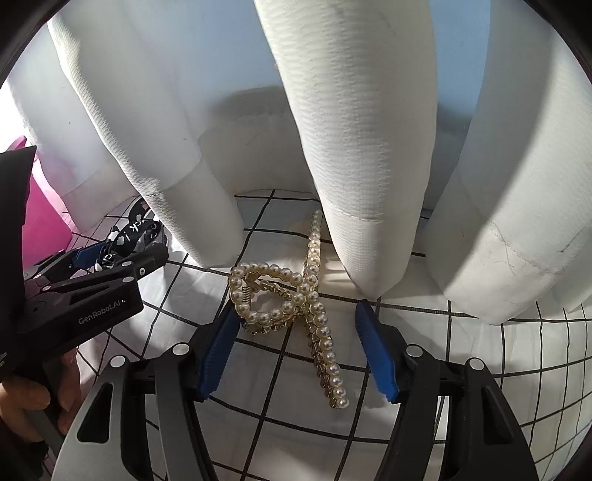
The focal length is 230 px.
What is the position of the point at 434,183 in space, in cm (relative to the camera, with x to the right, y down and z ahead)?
(10.1, -5.1, 13.8)

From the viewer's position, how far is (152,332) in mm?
127

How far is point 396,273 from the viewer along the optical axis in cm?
10.8

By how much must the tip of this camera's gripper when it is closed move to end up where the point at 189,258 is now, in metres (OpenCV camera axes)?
(-0.082, -0.032, 0.030)

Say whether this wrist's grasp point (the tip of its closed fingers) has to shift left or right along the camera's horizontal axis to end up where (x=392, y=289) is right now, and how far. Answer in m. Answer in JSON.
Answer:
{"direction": "right", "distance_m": 0.055}

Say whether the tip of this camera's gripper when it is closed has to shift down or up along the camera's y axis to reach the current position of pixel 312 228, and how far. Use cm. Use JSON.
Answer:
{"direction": "up", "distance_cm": 5.2}

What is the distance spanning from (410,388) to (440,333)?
64mm

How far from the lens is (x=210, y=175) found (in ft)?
0.381

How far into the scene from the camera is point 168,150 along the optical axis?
0.086m

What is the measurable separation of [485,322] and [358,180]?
12.5 cm

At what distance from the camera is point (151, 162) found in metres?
0.084

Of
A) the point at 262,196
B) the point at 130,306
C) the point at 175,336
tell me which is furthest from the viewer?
the point at 262,196

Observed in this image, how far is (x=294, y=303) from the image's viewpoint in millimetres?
100

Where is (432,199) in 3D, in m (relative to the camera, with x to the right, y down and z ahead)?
(0.105, -0.041, 0.150)

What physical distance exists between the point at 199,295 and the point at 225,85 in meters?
0.145

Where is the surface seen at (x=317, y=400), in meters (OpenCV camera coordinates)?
(0.011, 0.075, 0.097)

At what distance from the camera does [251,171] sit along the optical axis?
0.177 metres

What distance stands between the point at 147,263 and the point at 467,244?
0.607 feet

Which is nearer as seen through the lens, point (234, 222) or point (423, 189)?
point (423, 189)

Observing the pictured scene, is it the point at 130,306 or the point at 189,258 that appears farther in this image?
the point at 189,258

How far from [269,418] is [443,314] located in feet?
0.370

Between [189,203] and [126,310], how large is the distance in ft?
0.223

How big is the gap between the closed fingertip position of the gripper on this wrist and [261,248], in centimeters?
5.2

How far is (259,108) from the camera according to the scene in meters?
0.132

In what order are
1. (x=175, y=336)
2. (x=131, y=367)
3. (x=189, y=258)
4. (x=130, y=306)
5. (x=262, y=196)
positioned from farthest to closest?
1. (x=262, y=196)
2. (x=189, y=258)
3. (x=175, y=336)
4. (x=130, y=306)
5. (x=131, y=367)

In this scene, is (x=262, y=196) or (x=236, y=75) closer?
(x=236, y=75)

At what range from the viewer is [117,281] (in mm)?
93
